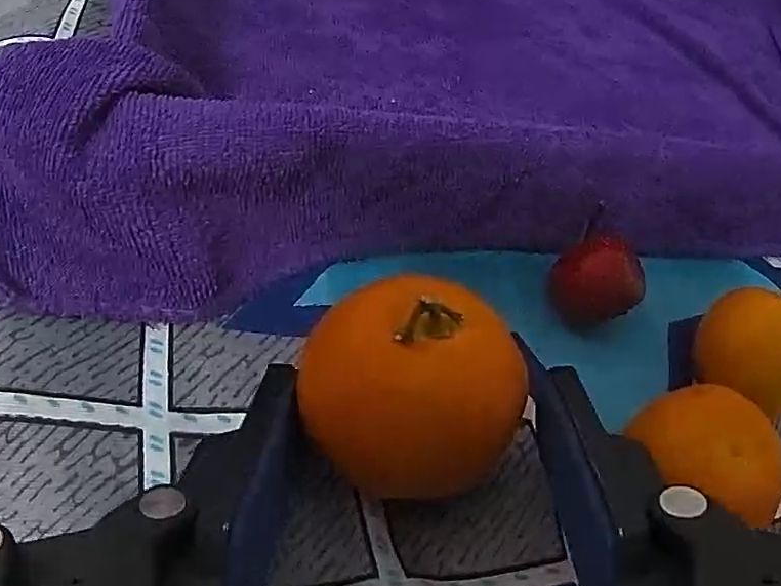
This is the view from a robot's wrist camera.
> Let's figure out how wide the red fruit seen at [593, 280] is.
0.9 in
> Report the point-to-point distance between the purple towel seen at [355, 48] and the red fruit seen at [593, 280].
4.4 in
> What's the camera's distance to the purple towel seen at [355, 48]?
8.0 in
